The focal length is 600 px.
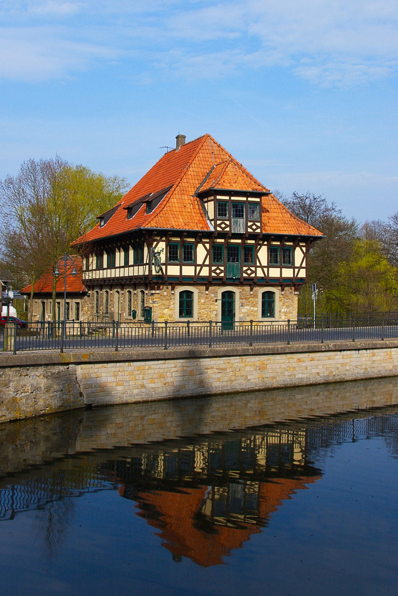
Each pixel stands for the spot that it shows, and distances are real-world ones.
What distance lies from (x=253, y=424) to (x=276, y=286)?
15400mm

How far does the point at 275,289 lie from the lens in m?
31.5

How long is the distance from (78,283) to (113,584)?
3258cm

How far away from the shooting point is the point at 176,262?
28.9m

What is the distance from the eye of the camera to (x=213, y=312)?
29828 mm

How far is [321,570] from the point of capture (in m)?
8.34

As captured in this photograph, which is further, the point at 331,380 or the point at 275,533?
the point at 331,380

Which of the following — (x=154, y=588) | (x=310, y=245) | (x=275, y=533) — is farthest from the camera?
(x=310, y=245)

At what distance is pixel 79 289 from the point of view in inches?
1522

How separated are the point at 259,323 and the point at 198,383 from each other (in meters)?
11.3

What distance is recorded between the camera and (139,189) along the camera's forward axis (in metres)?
37.0

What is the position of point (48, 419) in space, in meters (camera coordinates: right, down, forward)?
(-4.05, 3.28, 16.06)

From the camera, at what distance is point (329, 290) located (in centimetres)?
4659

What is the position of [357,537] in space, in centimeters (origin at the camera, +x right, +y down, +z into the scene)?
(252, 381, 948)

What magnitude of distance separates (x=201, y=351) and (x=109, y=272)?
1605 cm

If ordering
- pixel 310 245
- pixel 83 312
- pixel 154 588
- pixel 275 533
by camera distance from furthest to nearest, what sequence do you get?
1. pixel 83 312
2. pixel 310 245
3. pixel 275 533
4. pixel 154 588

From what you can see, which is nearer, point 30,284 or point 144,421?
point 144,421

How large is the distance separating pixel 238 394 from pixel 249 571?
1207cm

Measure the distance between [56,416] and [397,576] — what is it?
34.6ft

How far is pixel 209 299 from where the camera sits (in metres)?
29.8

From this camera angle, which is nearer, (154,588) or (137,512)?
(154,588)

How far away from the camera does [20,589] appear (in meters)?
7.77

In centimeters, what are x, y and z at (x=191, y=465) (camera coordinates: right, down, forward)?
(-16, 367, 1308)
